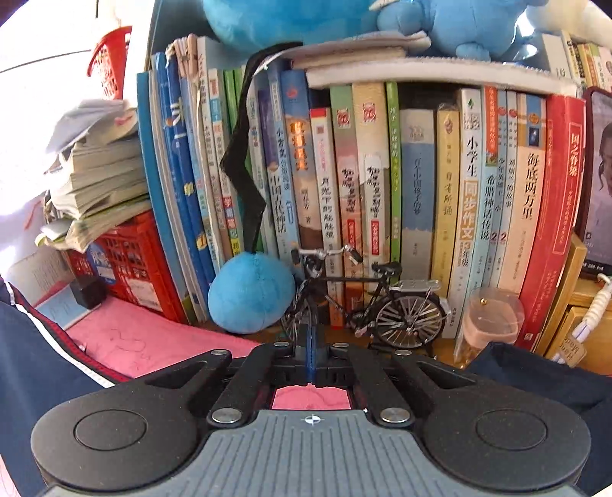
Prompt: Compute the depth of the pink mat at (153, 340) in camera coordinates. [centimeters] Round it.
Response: 28 centimeters

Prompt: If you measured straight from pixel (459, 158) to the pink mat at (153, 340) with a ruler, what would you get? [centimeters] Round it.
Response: 35 centimeters

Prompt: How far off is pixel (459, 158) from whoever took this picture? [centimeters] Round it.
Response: 19 centimeters

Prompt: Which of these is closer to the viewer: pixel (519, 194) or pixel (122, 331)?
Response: pixel (519, 194)

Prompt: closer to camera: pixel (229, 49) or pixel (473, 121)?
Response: pixel (473, 121)

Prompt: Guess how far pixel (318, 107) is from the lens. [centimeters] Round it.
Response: 20 centimeters

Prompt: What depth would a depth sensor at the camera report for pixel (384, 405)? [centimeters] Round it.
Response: 6 centimeters

